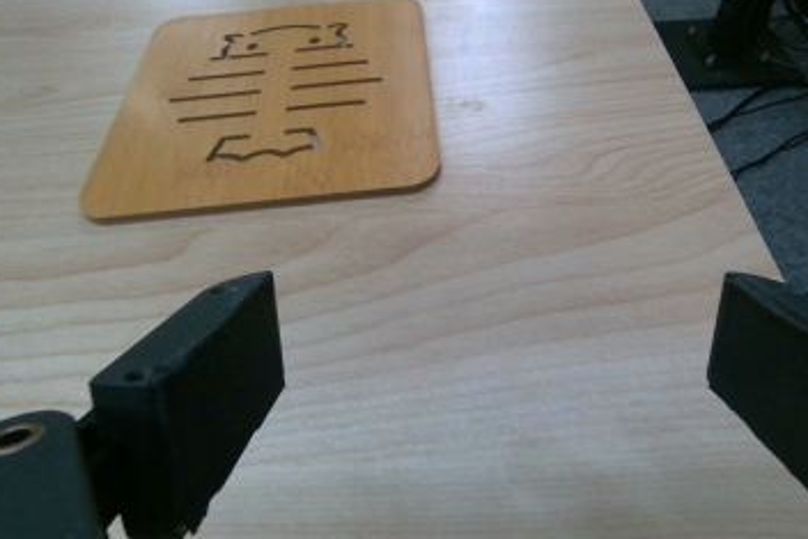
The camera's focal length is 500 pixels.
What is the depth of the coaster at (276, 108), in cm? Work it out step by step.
True size ≈ 13.9 cm
Opposite edges: (115, 120), (430, 91)
Size in the image = √((430 − 115)² + (120 − 91)²) = 316 px
Distance = focal length × true size ÷ size in the image = 500 × 13.9 ÷ 316 = 22.0 cm
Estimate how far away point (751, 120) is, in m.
1.172
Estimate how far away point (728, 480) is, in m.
0.129
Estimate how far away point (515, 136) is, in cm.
20.5
